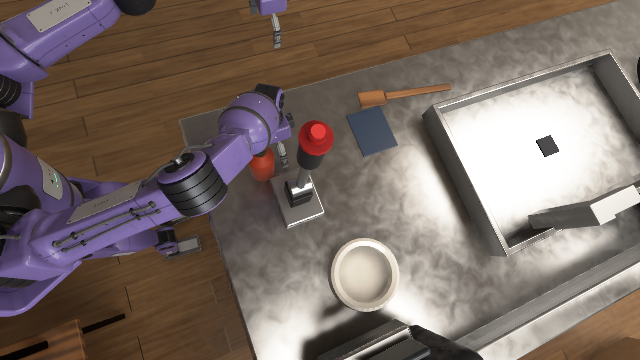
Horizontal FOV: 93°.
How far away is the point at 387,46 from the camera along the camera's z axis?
8.009 feet

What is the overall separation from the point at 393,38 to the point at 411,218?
73.99 inches

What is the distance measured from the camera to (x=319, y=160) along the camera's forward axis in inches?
23.35

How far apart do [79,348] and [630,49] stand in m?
2.77

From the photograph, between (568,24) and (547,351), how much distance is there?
1.97m

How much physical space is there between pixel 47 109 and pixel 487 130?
8.317 ft

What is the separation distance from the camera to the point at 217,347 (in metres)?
1.75

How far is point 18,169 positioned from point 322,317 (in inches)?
33.77

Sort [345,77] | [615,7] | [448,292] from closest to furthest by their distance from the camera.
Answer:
[448,292]
[345,77]
[615,7]

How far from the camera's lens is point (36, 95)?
6.428 feet

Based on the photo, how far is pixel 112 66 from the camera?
207.9cm

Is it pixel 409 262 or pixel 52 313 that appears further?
pixel 52 313

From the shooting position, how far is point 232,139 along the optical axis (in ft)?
1.91

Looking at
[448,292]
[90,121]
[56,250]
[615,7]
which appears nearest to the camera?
[56,250]

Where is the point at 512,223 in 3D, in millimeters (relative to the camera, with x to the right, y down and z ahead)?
(739, 167, 1173)

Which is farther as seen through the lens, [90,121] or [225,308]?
[90,121]

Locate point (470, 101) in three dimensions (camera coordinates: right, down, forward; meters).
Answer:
(0.605, -0.316, 1.228)

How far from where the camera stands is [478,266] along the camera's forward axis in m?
1.11

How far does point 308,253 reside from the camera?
1039 millimetres

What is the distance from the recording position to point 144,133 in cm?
199.5

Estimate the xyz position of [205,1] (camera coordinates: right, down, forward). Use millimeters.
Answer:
(-866, -1350, 2311)

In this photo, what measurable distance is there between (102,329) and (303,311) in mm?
1403
